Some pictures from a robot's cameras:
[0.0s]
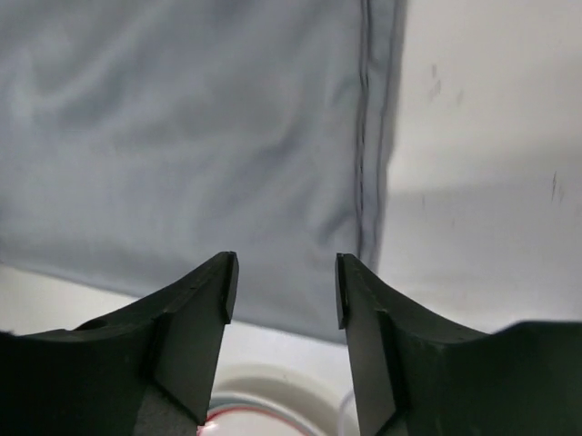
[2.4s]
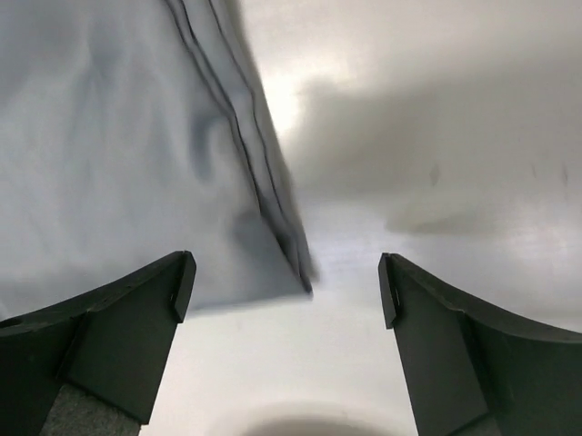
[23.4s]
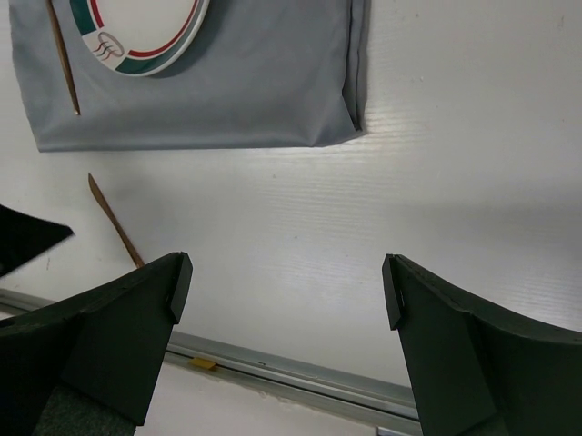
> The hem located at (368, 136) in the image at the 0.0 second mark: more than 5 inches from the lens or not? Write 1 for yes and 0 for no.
1
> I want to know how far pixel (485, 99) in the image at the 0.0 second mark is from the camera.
~7.9 inches.
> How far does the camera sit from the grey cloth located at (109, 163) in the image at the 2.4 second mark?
~7.6 inches.
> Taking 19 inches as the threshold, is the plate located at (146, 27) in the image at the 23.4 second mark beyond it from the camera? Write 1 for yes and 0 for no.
0
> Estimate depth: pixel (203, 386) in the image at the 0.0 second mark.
~4.3 inches.
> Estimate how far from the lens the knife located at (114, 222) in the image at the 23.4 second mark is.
~18.1 inches.
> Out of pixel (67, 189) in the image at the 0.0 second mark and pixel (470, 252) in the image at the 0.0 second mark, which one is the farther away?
Pixel (67, 189) in the image at the 0.0 second mark.
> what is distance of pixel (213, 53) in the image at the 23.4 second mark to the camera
~13.6 inches.
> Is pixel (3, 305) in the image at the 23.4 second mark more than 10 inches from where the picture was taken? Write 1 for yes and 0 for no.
1
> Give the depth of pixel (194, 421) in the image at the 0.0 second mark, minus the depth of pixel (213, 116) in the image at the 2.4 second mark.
-2.5 inches.
